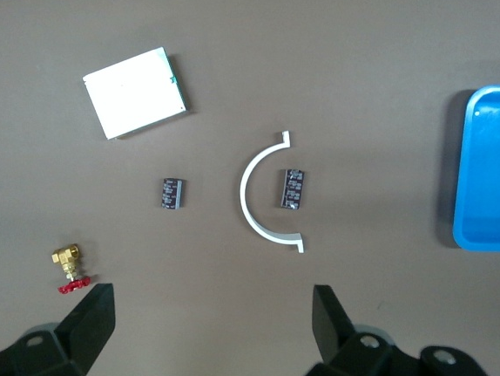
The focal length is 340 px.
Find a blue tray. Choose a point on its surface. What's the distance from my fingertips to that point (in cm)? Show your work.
Where the fingertips would meet: pixel (213, 303), depth ≈ 16.4 cm
Blue tray: pixel (482, 213), depth ≈ 56.5 cm
Forward = object depth − fingertip depth = 56.5 − 16.4 = 40.1 cm
Right of the fingertips ≈ 42.9 cm
Down from the fingertips ≈ 0.2 cm
Straight-line distance = √(forward² + right² + down²) = √(40.1² + 42.9² + 0.2²) = 58.7 cm
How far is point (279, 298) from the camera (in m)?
0.59
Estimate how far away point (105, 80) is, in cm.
50.3
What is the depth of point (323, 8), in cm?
52.3
